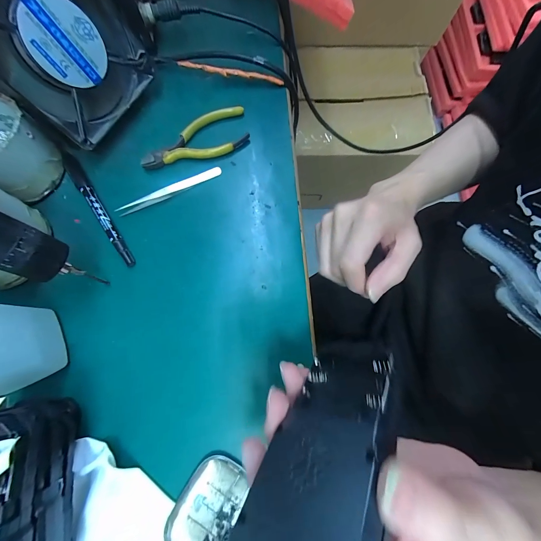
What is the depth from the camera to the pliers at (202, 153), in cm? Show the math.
Opposite edges: (141, 164), (248, 133)
True size across the line of sight ≈ 11.6 cm
Size in pixels = √((248 − 141)² + (164 − 133)²) = 111 px
Focal length ≈ 260 px
Depth = focal length × true size ÷ size in pixels = 260 × 11.6 ÷ 111 = 27.2 cm
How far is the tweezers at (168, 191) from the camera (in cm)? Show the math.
Opposite edges: (120, 213), (220, 168)
True size across the line of sight ≈ 10.8 cm
Size in pixels = √((220 − 120)² + (213 − 168)²) = 110 px
Depth = focal length × true size ÷ size in pixels = 260 × 10.8 ÷ 110 = 25.5 cm
